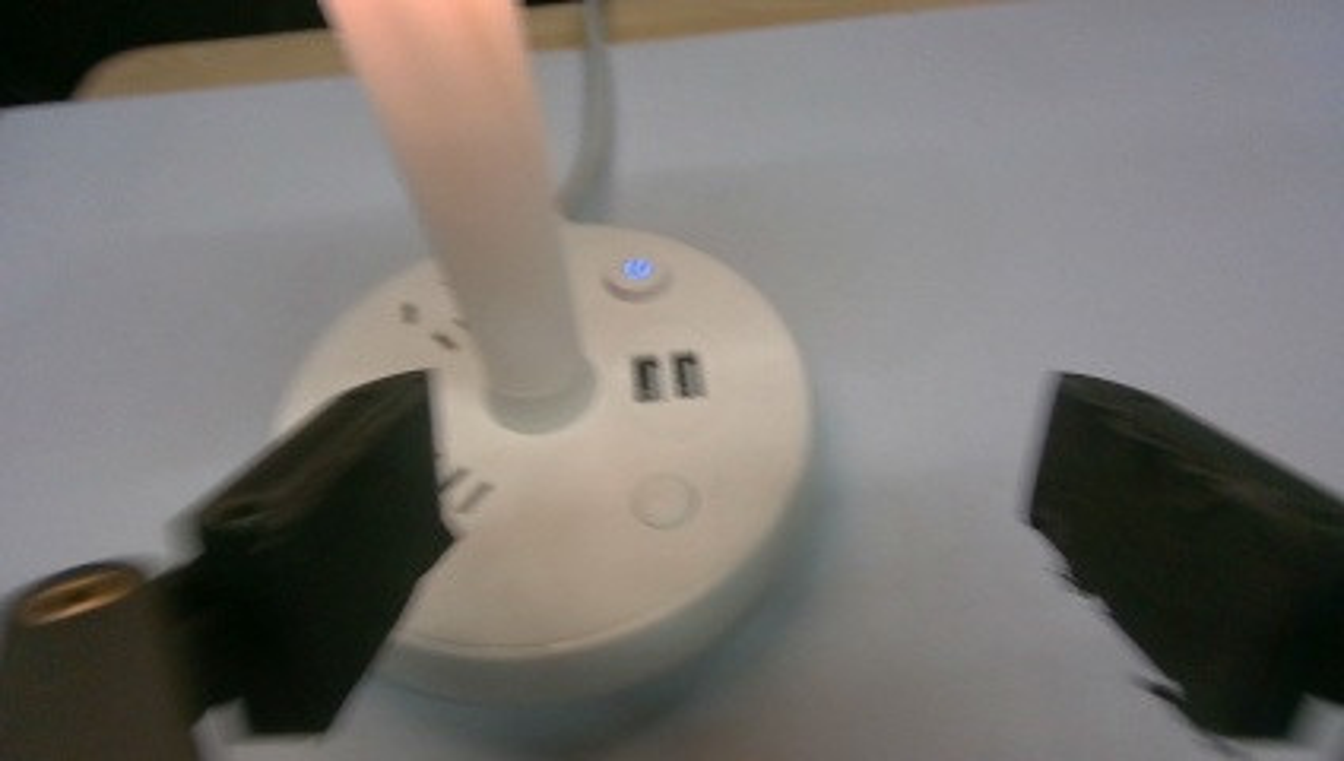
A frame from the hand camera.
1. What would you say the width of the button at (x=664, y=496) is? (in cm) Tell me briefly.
Side to side, the width of the button at (x=664, y=496) is about 1.2 cm.
